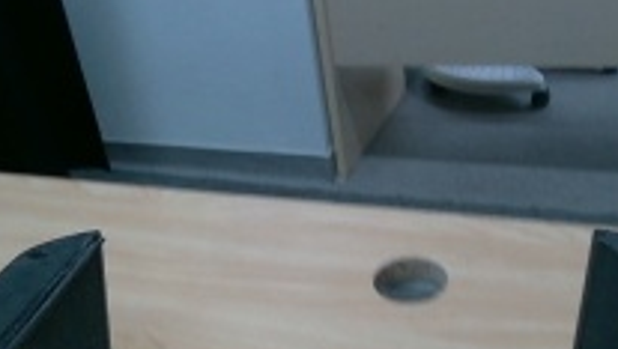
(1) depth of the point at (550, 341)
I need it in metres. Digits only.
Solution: 0.369
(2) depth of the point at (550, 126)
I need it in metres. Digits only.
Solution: 1.857
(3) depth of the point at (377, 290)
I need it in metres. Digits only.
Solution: 0.432
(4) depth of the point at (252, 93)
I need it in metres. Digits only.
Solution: 1.786
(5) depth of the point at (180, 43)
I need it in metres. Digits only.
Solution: 1.793
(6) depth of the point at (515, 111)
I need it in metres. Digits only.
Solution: 1.978
